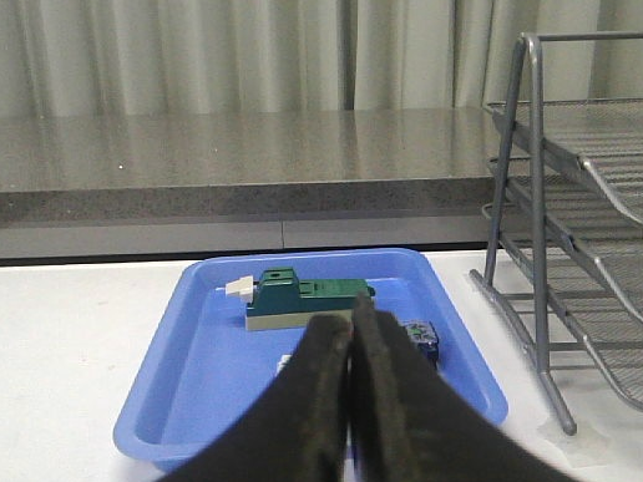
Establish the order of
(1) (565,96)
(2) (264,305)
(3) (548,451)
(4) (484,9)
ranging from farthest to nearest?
(1) (565,96), (4) (484,9), (2) (264,305), (3) (548,451)

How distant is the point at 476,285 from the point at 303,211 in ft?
0.743

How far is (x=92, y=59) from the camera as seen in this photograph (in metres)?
1.309

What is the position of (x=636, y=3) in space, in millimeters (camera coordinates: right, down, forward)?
(667, -505, 1257)

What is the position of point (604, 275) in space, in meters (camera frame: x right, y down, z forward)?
(0.175, 0.021, 0.373)

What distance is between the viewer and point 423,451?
70 millimetres

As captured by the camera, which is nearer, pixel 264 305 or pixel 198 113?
pixel 264 305

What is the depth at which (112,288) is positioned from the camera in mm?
695

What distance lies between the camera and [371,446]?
87 millimetres

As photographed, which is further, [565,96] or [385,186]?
[565,96]

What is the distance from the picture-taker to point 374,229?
2.492 ft

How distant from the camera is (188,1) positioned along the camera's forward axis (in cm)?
123.4

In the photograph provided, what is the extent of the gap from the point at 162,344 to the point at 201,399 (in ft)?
0.203

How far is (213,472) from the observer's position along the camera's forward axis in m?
0.069

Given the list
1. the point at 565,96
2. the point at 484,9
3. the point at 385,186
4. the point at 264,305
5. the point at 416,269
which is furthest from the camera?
the point at 565,96

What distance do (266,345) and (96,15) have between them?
3.280 feet

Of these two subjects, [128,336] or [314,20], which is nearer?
[128,336]

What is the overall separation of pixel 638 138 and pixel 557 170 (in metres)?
0.216

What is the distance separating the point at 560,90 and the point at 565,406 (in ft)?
3.447

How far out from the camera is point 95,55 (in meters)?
1.308

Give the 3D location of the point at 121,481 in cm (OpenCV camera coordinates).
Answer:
(-12.9, 15.5, 41.2)

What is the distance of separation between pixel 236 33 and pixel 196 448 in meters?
1.065

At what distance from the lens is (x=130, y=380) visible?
52.3 centimetres
